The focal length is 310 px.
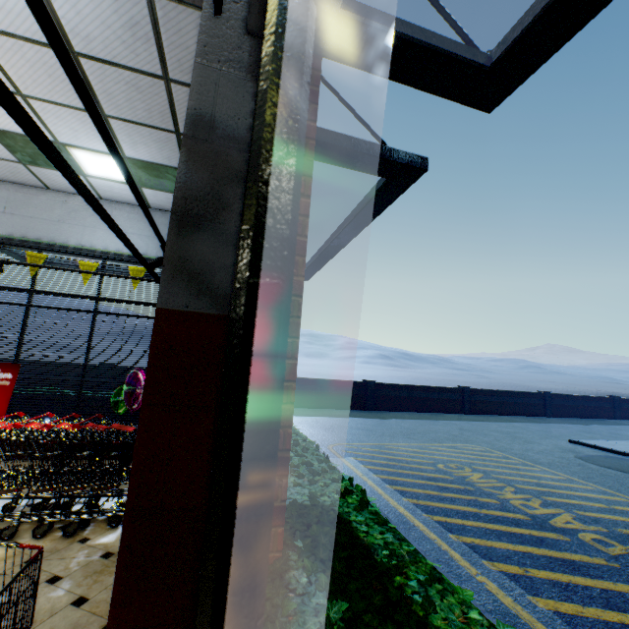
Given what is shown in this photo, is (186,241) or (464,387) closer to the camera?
(186,241)

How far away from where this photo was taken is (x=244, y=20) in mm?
1804

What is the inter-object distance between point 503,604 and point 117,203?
8.47 m

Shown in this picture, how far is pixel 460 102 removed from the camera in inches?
84.6

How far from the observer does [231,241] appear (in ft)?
5.31

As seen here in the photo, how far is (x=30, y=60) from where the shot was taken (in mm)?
3369

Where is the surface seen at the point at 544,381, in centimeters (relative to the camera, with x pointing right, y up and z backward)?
(3078, -899, -4200)

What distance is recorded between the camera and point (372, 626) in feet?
3.78

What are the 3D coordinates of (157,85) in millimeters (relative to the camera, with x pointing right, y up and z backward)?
(-1782, 2597, -3574)

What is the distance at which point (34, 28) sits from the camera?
3.03 meters

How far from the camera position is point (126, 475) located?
3.82 m

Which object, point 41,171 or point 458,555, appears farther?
point 41,171

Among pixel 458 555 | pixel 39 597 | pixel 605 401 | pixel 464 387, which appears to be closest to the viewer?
pixel 39 597

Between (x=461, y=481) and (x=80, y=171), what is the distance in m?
9.26

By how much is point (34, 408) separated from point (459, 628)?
6986 mm

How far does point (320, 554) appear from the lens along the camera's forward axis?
1.55m

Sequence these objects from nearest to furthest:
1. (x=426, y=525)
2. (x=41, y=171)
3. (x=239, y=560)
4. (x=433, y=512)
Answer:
(x=239, y=560)
(x=426, y=525)
(x=433, y=512)
(x=41, y=171)

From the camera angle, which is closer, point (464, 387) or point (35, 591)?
point (35, 591)

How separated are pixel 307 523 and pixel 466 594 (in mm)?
869

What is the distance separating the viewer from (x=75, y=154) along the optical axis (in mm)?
4969

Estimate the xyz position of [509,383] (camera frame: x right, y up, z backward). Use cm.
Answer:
(2220, -788, -3578)

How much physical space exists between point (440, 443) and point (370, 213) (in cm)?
859

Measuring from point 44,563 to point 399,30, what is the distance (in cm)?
508
